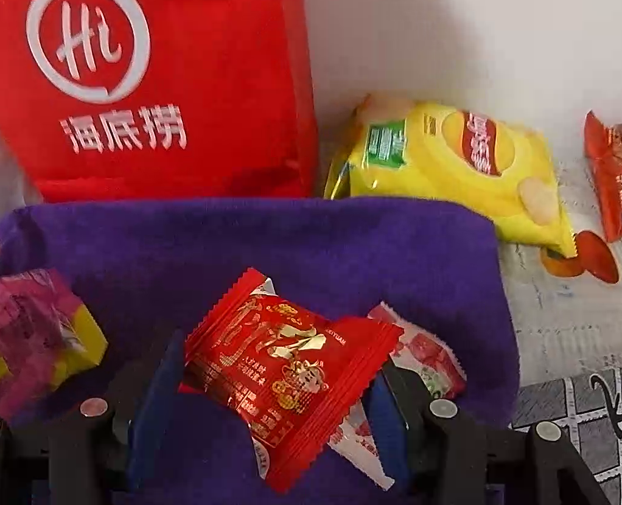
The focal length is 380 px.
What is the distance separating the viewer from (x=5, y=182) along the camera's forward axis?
240 millimetres

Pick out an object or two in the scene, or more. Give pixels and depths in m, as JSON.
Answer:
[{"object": "yellow chips bag", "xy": [456, 167], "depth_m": 0.238}, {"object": "red snack packet", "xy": [292, 368], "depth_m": 0.100}]

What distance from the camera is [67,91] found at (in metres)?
0.178

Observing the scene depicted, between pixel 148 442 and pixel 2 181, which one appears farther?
pixel 2 181

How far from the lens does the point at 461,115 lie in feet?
0.861

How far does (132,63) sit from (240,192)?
104 millimetres

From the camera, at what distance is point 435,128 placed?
253 mm

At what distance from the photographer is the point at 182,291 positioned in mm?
227

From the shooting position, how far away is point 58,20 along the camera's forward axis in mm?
139

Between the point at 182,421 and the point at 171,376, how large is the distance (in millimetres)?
99

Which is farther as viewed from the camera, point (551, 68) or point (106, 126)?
point (551, 68)

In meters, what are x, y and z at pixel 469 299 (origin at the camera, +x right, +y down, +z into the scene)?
(0.084, 0.025, 0.186)

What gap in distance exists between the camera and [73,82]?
0.173 metres

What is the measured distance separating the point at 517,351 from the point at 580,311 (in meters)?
0.105

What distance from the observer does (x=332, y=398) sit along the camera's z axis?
0.093m

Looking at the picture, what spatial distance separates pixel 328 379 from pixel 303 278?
0.441 feet

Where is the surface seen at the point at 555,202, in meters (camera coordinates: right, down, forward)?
(0.181, -0.034, 0.231)

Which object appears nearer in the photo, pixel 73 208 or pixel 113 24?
pixel 113 24
